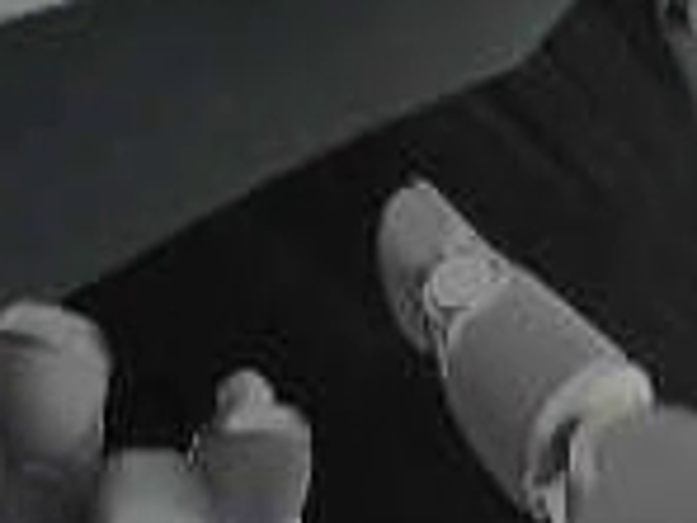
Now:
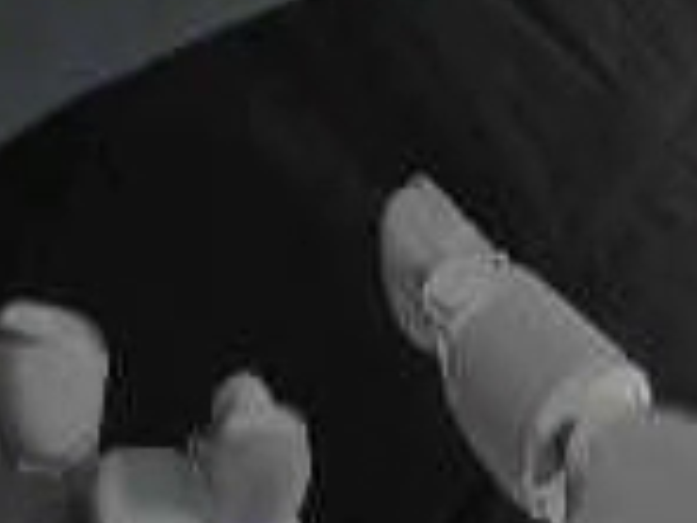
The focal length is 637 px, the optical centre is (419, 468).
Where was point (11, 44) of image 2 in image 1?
[9, 262]
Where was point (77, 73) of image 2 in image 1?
[75, 271]
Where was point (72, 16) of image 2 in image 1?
[70, 226]
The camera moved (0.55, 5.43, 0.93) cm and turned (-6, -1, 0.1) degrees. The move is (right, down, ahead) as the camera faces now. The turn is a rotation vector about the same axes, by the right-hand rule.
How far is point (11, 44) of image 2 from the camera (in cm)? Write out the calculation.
Match in image 1: (9, 262)
Lens distortion: too large to triangulate
Depth by eye ≈ 22.6 cm
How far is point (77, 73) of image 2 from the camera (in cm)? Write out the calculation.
Match in image 1: (75, 271)
Lens distortion: too large to triangulate
Depth by eye ≈ 28.6 cm
